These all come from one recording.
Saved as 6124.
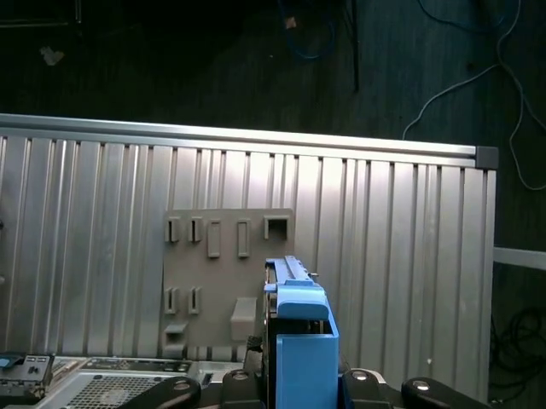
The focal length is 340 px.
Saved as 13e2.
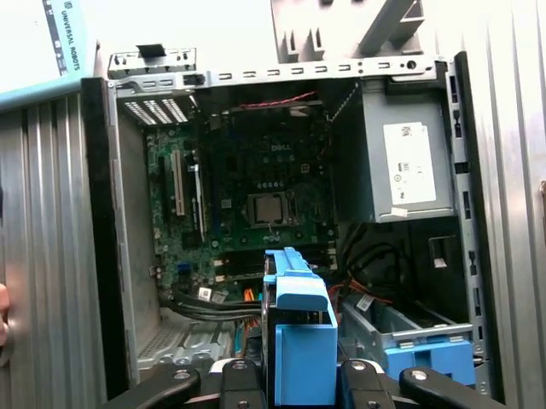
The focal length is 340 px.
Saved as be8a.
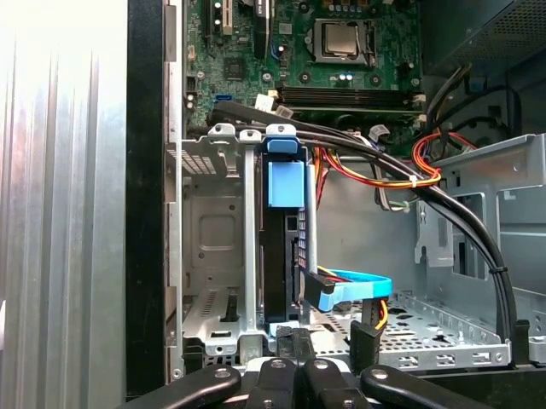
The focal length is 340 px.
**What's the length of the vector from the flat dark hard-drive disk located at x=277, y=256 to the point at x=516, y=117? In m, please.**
0.331 metres

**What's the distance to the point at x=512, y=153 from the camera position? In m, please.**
0.237 metres

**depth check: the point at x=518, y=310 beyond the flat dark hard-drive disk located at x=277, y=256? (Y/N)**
Y

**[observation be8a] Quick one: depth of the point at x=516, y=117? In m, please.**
0.358 metres

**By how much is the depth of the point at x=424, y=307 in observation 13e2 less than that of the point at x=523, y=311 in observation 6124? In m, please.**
0.937 metres

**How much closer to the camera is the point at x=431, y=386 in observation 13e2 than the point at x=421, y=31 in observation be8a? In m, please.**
0.259 metres

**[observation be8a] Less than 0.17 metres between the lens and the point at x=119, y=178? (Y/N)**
N

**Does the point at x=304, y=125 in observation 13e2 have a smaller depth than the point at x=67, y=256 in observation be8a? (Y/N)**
N

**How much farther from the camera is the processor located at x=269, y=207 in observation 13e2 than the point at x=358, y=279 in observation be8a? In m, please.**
0.225 metres

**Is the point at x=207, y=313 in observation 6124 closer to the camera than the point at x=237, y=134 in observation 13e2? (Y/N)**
N

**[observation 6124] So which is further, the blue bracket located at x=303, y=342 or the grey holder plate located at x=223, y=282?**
The grey holder plate

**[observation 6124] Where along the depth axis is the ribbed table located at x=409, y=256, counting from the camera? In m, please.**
0.550 metres

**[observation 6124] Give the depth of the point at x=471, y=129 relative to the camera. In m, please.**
1.380 metres

